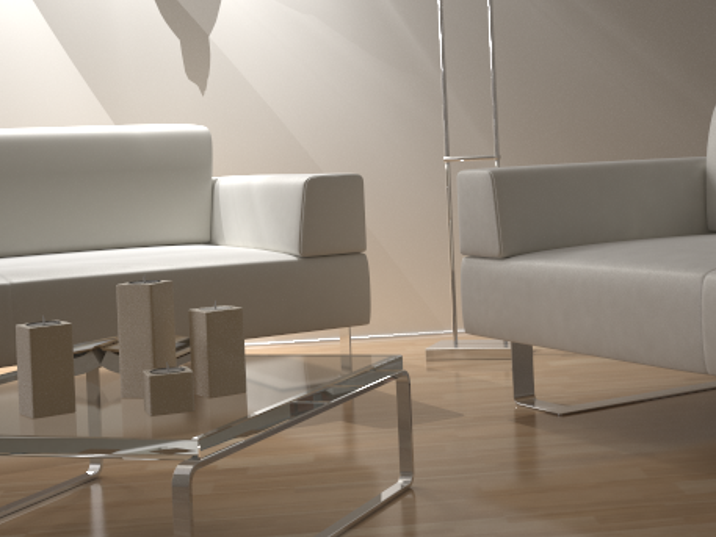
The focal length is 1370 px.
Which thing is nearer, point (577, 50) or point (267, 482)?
point (267, 482)

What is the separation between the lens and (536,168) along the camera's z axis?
10.4 feet

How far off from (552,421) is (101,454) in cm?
139

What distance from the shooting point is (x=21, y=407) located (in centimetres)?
219

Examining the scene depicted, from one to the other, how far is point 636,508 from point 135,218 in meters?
1.98

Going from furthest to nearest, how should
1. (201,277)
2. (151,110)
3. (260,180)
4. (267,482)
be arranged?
(151,110) > (260,180) > (201,277) > (267,482)

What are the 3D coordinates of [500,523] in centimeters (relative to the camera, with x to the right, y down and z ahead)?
(24, 42, 232)

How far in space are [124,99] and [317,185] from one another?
4.59 ft

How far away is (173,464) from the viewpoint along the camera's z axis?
117 inches

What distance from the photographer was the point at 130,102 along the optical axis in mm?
4661

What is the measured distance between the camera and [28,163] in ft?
12.5

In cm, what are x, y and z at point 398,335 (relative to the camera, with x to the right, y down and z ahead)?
(14, 23, 473)

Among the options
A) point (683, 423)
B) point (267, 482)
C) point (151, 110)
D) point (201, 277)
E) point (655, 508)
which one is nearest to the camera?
point (655, 508)

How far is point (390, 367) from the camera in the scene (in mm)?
2526

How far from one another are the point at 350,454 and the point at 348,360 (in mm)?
446

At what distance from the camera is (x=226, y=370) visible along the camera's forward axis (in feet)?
7.35

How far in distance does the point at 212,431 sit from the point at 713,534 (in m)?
0.81

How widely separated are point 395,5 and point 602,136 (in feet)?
2.78

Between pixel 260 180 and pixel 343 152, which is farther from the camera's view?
pixel 343 152

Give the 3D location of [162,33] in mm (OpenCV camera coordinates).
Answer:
(-651, -789, 4643)

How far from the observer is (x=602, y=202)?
3.22 metres

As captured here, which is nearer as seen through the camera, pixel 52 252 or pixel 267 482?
pixel 267 482

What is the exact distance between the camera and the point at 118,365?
99.5 inches
